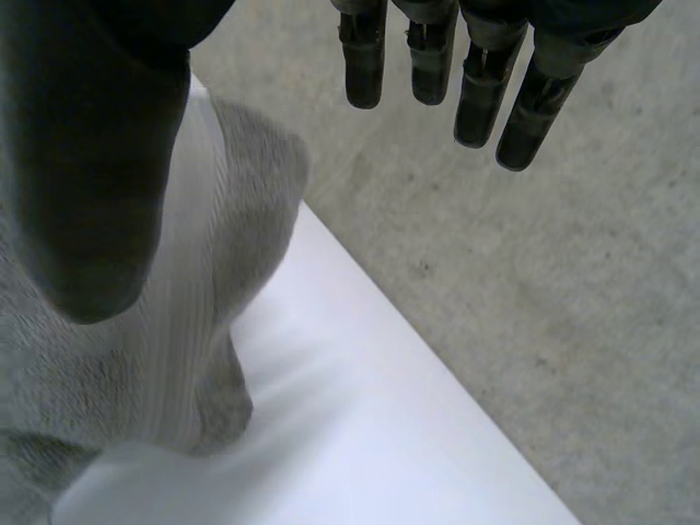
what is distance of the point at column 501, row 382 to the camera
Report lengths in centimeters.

60.5

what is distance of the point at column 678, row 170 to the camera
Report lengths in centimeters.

50.6

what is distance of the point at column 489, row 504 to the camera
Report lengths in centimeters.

48.5

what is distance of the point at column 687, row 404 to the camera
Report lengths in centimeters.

51.5

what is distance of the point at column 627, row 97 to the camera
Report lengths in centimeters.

52.3

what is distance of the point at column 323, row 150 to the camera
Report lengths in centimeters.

70.2

